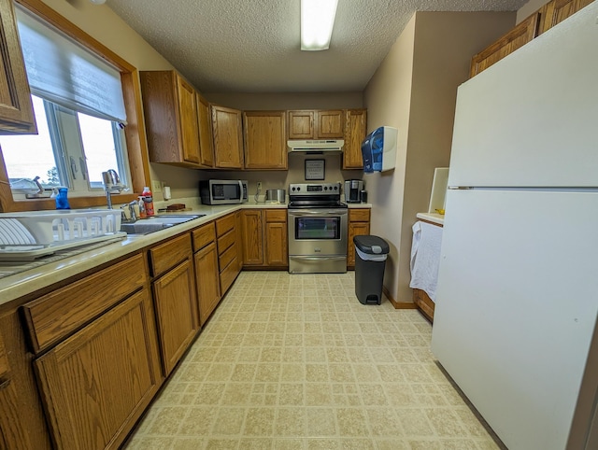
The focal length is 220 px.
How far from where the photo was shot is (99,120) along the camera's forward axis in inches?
64.9

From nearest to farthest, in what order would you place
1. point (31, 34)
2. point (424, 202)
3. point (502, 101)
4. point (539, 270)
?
point (539, 270)
point (502, 101)
point (31, 34)
point (424, 202)

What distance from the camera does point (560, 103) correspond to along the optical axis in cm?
71

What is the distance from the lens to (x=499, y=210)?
0.92 metres

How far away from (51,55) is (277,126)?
6.95 feet

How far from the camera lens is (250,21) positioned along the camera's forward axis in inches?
69.2

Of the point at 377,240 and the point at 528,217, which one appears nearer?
the point at 528,217

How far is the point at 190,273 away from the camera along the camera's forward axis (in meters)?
1.52

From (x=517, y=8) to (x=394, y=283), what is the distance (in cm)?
233

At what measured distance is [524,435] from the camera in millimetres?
818

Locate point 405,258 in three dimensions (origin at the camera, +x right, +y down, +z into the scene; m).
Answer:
(0.95, 0.30, 1.99)

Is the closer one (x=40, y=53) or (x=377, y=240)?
(x=40, y=53)

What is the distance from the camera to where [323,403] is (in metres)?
1.16

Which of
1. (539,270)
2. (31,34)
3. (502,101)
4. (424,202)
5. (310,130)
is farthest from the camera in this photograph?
(310,130)

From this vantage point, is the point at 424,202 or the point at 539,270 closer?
the point at 539,270

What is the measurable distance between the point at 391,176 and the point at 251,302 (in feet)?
6.06

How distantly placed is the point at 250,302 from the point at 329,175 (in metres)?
2.18

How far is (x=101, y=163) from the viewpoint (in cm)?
165

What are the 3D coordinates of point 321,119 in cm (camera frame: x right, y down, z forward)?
(31, -144, 301)

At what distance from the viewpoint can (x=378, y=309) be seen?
6.69 ft

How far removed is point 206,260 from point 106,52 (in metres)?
1.68

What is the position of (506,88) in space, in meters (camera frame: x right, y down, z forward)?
(0.83, -0.55, 0.89)

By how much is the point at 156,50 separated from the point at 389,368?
3297mm
